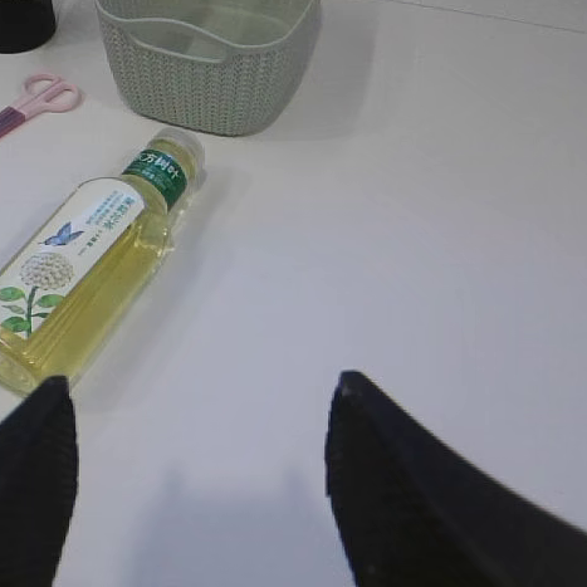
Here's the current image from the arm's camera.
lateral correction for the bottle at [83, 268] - Left.
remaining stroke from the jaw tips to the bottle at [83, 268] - 0.208 metres.
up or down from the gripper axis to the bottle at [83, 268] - Down.
